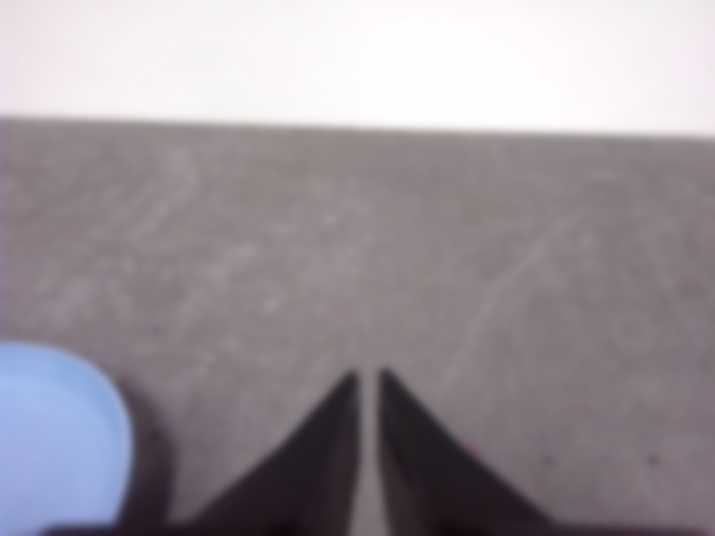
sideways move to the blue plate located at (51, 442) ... left by 16cm
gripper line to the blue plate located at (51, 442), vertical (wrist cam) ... down by 10cm
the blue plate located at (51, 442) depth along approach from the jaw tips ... 10cm
